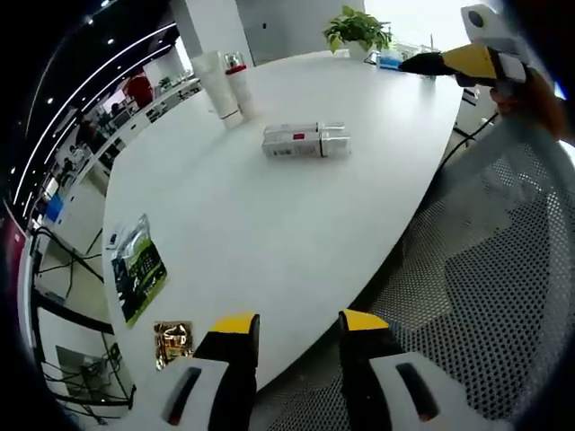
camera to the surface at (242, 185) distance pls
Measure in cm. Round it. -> It's roughly 24 centimeters from the lens.
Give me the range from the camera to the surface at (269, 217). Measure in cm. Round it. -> I'd say 21 centimeters.
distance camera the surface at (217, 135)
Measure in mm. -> 348 millimeters.
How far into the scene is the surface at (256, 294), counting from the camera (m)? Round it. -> 0.16 meters from the camera.
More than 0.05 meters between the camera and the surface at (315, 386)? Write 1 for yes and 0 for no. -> 1
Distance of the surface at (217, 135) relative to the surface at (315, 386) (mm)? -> It's about 443 millimeters.
